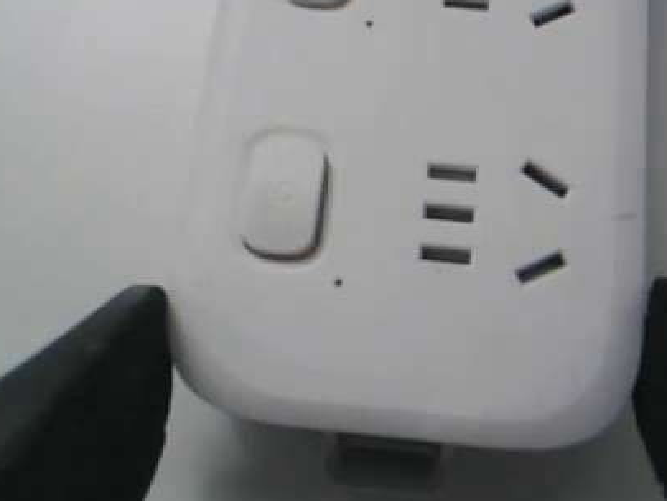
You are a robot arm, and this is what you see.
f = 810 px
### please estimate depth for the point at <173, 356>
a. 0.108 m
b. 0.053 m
a

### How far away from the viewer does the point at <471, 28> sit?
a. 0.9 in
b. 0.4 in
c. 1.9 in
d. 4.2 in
d

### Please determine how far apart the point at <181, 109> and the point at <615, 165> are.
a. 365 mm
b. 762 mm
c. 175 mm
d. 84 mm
d

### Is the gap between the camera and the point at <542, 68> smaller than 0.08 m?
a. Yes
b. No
b

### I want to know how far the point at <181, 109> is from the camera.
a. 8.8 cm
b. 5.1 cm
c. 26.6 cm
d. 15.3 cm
d

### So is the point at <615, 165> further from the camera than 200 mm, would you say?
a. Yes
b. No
b

